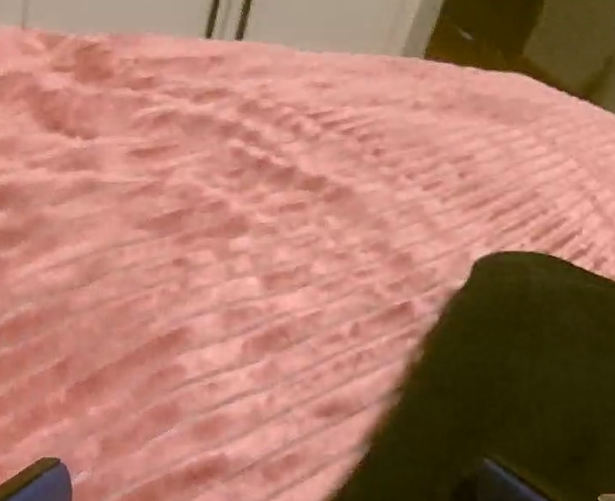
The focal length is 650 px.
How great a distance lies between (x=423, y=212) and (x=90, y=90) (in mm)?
206

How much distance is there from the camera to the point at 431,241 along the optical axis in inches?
13.13

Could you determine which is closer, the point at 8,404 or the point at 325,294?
the point at 8,404

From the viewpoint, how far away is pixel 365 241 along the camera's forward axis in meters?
0.31

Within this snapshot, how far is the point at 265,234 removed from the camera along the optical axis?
293 mm

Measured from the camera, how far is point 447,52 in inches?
91.36

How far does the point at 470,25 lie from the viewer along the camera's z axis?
2410 millimetres

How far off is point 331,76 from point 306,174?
17.9 centimetres

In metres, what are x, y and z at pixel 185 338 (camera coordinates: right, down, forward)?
(-0.044, 0.032, 0.231)

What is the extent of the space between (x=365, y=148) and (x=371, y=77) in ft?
0.48

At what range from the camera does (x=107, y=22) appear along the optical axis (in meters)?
1.06

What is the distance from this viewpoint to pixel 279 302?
0.26 m

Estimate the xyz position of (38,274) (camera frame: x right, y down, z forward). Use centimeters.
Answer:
(-10.5, 0.8, 23.6)

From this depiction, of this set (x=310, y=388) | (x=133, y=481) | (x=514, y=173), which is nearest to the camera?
(x=133, y=481)

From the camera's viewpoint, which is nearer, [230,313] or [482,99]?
[230,313]

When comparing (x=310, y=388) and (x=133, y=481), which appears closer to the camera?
(x=133, y=481)

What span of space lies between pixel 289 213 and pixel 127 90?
0.14 meters

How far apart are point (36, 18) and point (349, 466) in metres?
1.04

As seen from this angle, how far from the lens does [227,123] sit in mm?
361

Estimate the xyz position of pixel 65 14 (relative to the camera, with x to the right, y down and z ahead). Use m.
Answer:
(-0.415, -0.421, 1.021)

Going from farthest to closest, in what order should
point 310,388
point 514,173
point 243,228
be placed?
point 514,173, point 243,228, point 310,388

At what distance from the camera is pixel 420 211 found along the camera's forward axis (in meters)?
0.35

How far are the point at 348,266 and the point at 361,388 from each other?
0.230 feet
